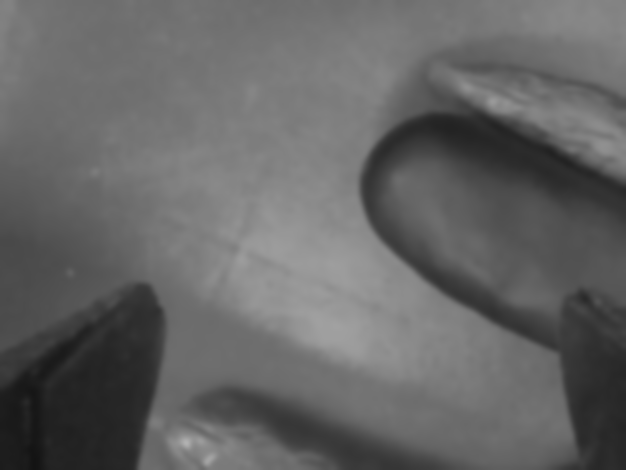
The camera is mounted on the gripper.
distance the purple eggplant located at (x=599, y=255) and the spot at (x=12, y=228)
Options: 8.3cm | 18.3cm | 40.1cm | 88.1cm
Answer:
18.3cm
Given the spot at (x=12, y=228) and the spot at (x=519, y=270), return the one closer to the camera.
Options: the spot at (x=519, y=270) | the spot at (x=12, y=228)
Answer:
the spot at (x=519, y=270)
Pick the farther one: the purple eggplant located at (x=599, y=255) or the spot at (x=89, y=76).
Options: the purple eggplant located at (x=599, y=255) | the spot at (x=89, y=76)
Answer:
the spot at (x=89, y=76)
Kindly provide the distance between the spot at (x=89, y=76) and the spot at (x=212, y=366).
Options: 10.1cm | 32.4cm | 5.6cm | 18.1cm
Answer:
10.1cm
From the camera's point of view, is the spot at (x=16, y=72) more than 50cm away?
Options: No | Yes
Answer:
No
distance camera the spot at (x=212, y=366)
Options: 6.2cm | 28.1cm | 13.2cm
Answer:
28.1cm
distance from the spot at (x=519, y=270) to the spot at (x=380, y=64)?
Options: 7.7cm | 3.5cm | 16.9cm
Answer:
7.7cm
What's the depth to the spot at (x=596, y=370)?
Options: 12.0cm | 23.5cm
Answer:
12.0cm
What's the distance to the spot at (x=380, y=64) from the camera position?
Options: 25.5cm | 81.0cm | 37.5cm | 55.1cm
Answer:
25.5cm
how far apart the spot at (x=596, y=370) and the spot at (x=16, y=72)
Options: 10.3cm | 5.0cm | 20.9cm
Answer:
20.9cm
